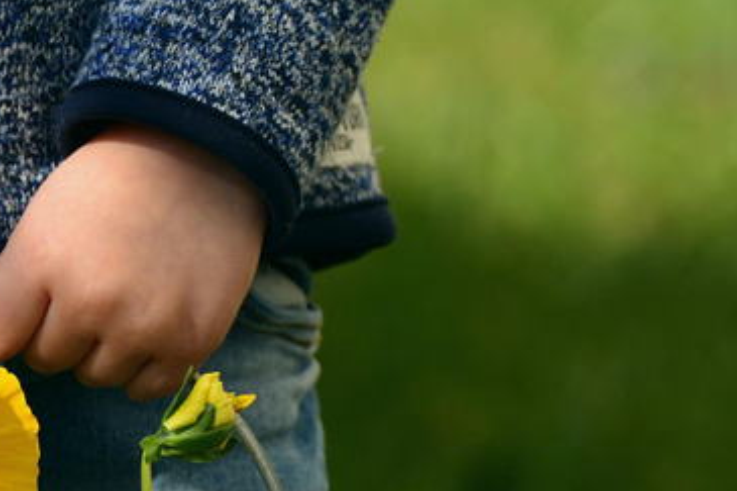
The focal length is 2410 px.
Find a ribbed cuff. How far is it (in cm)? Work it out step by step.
Pixel: (188, 128)
Endpoints: (71, 91), (297, 184)
Apparent size = √((297 - 71)² + (184 - 91)²) = 244 px
Real size ≈ 5.7 cm
Distance = focal length · real size / apparent size = 2410 · 5.7 / 244 = 56.3 cm
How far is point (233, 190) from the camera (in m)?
0.571
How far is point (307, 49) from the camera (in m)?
0.575
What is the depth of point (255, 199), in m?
0.577
